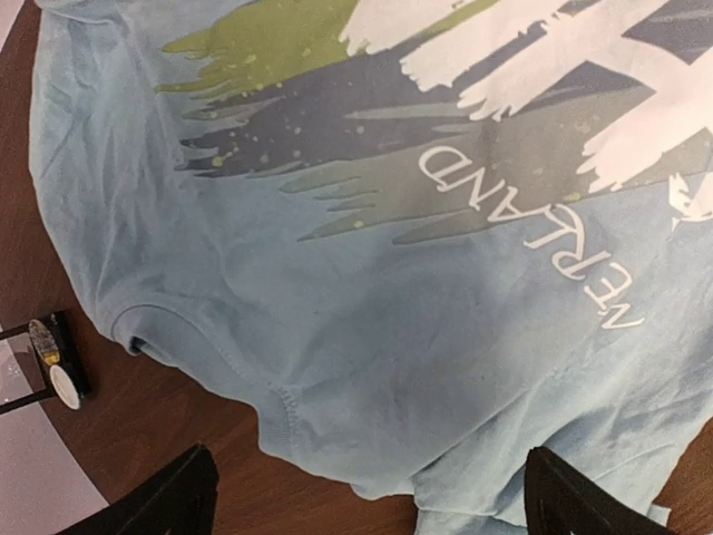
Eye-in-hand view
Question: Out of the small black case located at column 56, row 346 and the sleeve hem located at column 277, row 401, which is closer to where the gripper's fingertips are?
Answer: sleeve hem

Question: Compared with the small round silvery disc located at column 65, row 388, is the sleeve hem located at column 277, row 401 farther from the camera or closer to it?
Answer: closer

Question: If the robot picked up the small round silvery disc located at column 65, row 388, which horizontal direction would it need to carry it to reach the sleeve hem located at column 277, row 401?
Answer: right

